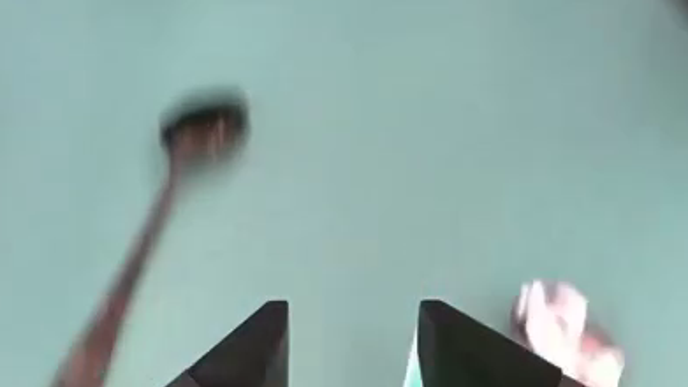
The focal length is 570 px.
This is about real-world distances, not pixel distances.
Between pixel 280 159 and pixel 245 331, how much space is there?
225mm

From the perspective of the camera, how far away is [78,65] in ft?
1.18

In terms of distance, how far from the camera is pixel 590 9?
0.38 metres

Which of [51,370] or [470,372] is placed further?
[51,370]

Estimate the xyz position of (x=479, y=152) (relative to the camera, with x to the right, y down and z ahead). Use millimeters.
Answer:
(70, -21, 307)

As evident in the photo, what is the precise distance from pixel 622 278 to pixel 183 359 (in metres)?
0.20

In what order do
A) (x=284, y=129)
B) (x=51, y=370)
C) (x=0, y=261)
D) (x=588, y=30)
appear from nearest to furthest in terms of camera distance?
(x=51, y=370) → (x=0, y=261) → (x=284, y=129) → (x=588, y=30)

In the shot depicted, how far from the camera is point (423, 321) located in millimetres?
102

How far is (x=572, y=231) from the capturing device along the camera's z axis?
0.28 meters

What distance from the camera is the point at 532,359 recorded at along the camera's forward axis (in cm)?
8.0

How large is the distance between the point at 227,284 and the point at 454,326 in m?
0.19

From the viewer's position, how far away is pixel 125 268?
0.27 m

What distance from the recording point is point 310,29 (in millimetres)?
373

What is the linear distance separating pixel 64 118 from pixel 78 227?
84 mm

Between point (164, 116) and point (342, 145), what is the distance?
0.11m

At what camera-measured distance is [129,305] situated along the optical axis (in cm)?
25.5

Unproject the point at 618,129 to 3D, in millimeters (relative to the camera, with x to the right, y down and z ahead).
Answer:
(144, -33, 314)

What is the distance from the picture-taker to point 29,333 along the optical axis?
0.25m

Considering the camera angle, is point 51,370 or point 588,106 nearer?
point 51,370

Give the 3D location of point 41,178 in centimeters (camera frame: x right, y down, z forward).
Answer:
(-16.8, -0.8, 30.4)

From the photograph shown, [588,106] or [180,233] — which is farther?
[588,106]

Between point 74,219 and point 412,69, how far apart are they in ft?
0.69

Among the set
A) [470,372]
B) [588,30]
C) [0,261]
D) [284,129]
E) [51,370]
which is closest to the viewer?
[470,372]
